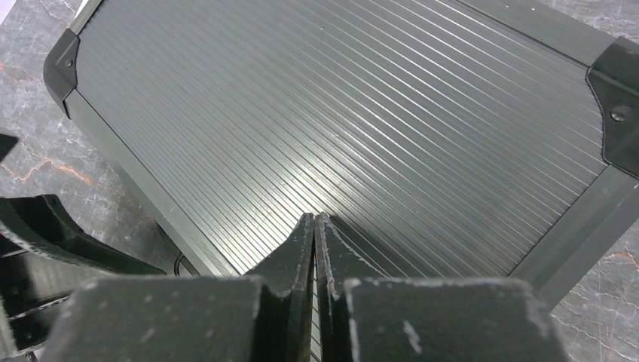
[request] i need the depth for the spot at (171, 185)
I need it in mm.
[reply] around 183 mm
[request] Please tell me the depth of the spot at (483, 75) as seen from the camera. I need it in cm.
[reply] around 14.1 cm
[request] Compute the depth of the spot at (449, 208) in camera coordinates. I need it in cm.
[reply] around 13.7 cm
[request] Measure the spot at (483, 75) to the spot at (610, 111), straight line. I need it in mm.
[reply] around 48 mm
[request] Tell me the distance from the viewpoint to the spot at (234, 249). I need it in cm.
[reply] around 16.6 cm
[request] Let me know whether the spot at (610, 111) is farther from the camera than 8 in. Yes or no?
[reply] no
